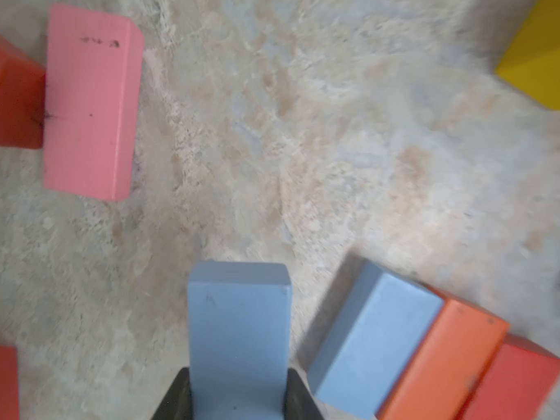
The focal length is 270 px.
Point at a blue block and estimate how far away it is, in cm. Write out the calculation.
Location: (239, 296)
Opposite edges: (190, 358), (288, 358)
Size in pixels = 288 - 190 = 98 px
Real size ≈ 2.7 cm
Distance from the camera = focal length * real size / size in pixels = 270 * 2.7 / 98 = 7.4 cm
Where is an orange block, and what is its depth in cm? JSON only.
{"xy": [438, 380], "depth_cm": 11.3}
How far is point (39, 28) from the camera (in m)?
0.104
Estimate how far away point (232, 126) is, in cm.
10.9
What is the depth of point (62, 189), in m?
0.100
